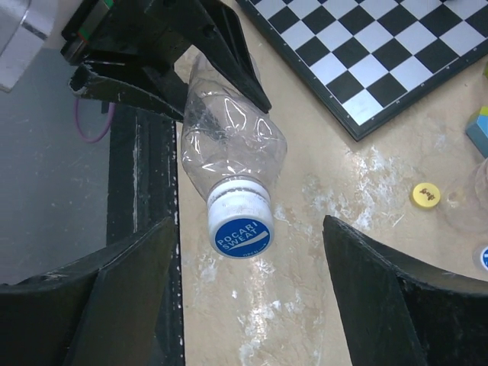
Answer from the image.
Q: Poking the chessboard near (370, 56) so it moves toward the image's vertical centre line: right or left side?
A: right
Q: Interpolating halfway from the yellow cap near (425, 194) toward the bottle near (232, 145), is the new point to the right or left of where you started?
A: left
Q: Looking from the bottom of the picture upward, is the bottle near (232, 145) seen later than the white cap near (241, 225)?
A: yes
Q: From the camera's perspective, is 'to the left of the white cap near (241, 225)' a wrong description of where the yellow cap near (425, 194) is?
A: yes
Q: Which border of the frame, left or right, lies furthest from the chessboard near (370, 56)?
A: left
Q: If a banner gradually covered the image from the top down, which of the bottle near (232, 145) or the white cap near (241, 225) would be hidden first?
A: the bottle
